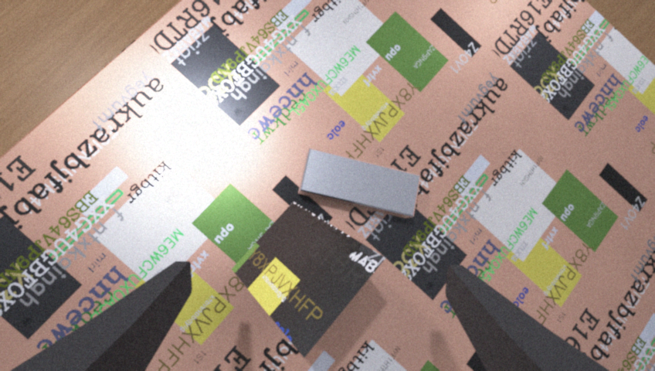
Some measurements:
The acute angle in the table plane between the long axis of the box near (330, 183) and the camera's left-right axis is 12°.
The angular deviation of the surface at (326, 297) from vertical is 33°.
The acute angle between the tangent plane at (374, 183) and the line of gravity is 90°.
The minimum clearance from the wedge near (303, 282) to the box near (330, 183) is 0.6cm.
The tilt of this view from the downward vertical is 12°.
